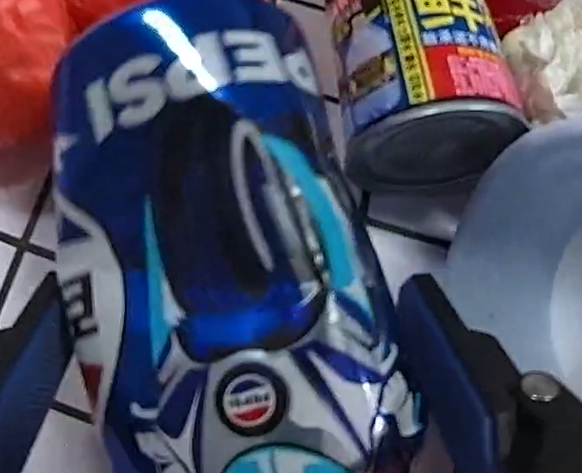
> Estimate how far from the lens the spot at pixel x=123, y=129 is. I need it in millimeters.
The spot at pixel x=123, y=129 sits about 93 millimeters away.
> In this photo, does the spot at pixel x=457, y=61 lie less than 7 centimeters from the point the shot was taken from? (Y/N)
N
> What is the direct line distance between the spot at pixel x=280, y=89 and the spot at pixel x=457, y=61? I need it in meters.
Somewhere around 0.051 meters.
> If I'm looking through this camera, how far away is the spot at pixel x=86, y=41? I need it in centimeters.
About 9.9 centimeters from the camera.
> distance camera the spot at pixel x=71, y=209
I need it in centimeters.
Depth: 9.7 centimeters.
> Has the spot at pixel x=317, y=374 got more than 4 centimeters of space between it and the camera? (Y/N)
Y
